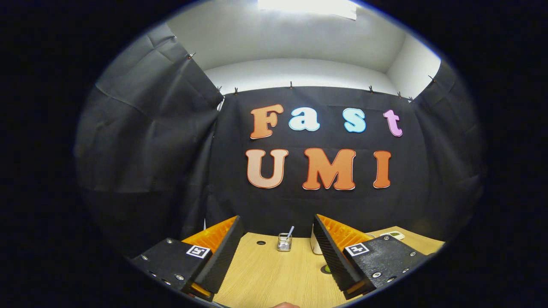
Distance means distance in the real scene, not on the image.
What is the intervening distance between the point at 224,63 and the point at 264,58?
29.83 inches

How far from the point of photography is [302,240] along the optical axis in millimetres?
704

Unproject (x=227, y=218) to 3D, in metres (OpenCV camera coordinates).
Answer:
(-0.362, 0.482, 0.879)

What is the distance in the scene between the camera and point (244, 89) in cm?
140.6

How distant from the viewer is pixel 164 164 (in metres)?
0.57

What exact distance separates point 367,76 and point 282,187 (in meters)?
2.13

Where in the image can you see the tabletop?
(265,273)

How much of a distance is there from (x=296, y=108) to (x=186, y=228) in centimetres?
128.8

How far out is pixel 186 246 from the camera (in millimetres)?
66

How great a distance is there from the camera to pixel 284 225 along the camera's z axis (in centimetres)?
81.4

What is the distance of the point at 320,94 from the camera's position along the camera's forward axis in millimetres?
1022

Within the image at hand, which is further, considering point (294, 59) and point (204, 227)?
point (294, 59)

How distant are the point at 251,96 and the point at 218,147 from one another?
1.976 ft

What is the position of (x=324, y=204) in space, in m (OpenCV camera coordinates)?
(0.286, 0.316, 0.796)

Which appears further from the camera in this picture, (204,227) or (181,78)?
(204,227)

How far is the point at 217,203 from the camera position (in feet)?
2.98

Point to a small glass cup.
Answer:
[284, 241]

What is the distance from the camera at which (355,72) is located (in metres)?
1.43

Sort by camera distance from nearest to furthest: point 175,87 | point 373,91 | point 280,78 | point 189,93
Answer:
point 175,87
point 189,93
point 373,91
point 280,78
